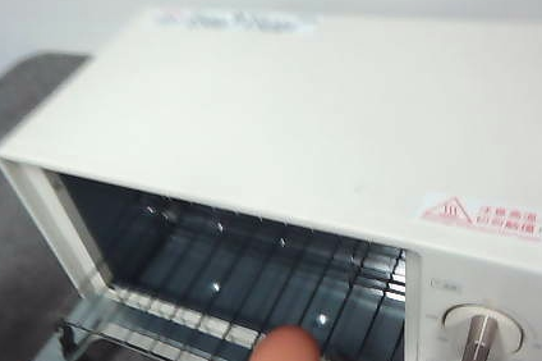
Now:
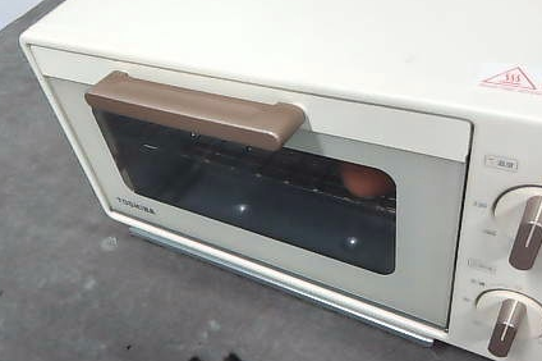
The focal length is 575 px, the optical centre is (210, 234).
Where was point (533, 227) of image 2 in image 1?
[478, 346]
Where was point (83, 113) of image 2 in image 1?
[59, 214]
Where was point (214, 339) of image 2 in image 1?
out of view
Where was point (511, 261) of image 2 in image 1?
out of view
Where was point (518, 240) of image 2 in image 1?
[466, 353]
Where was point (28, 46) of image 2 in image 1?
[2, 160]
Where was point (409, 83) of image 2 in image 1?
[360, 214]
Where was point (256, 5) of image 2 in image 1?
[217, 123]
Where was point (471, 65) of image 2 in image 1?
[413, 195]
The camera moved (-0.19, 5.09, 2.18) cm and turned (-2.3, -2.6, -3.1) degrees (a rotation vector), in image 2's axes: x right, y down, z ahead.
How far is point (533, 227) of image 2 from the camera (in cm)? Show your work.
In image 1: (478, 346)
Lens distortion: small
With the camera's turn undone = (478, 346) rotated by (2.3, 2.6, 3.1) degrees = (502, 340)
Shift in y = 340 - 227 = 113 px
Pixels from centre = 340 - 234 = 106 px
Depth = (focal length * move down - pixels from centre * move ahead) / shift = (575 * 5.09 - 106 * 2.18) / 113 = (2926.75 - 231.08) / 113 = 2695.67 / 113 = 23.9 cm
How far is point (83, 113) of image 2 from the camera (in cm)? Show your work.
In image 1: (59, 214)
Lens distortion: small
With the camera's turn undone = (59, 214) rotated by (2.3, 2.6, 3.1) degrees = (88, 184)
Shift in y = 184 - 113 = 71 px
Pixels from centre = 184 - 234 = -50 px
Depth = (focal length * move down - pixels from centre * move ahead) / shift = (575 * 5.09 - (-50) * 2.18) / 71 = (2926.75 - (-109)) / 71 = 3035.75 / 71 = 42.8 cm
